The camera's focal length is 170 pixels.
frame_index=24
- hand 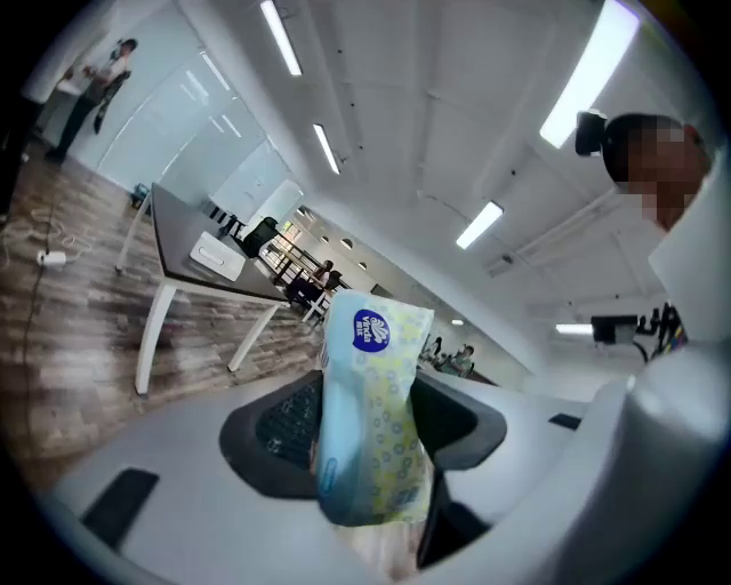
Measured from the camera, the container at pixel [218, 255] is 2 ft away.
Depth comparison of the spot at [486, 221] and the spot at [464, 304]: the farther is the spot at [464, 304].
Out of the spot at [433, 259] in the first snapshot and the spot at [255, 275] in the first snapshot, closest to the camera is the spot at [255, 275] in the first snapshot.
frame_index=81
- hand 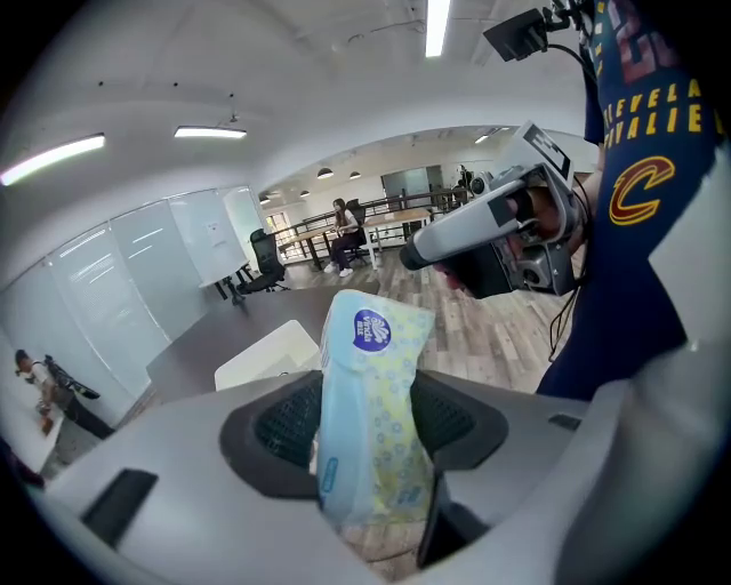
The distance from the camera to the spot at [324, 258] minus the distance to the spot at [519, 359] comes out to 10 ft.
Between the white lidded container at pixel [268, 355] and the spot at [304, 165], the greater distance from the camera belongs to the spot at [304, 165].
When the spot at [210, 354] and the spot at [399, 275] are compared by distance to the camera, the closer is the spot at [210, 354].
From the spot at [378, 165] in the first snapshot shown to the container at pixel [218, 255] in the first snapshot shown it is 13 ft.
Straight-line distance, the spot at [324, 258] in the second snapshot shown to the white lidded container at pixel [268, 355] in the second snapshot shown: 12 ft.
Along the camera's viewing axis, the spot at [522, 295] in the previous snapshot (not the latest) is 11 ft out.
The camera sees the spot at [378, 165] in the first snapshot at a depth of 11 ft.
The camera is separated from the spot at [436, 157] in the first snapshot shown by 8 ft.
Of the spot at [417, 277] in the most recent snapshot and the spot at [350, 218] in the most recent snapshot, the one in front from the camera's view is the spot at [417, 277] in the most recent snapshot.
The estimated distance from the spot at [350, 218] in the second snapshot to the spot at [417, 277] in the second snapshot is 5 ft.
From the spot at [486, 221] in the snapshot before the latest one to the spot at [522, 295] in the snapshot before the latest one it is 10 ft.
